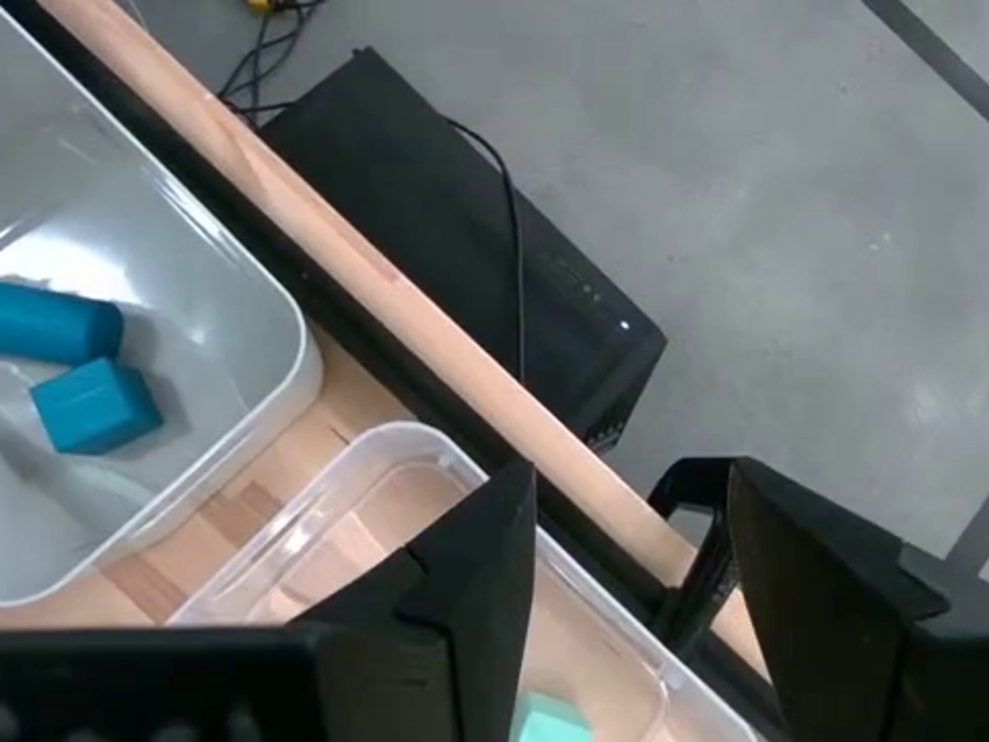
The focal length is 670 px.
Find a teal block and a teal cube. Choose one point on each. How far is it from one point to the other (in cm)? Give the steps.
Teal block: at (544, 707), depth ~ 29.1 cm
Teal cube: at (95, 402), depth ~ 27.0 cm
Gap across the image ~ 22.7 cm
Depth gap = 29.1 - 27.0 = 2.1 cm
Distance = sqrt(gap across the image**2 + depth gap**2) = sqrt(22.7**2 + 2.1**2) = 22.8 cm
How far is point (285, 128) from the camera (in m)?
0.695
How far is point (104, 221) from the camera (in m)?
0.313
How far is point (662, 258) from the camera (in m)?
1.290
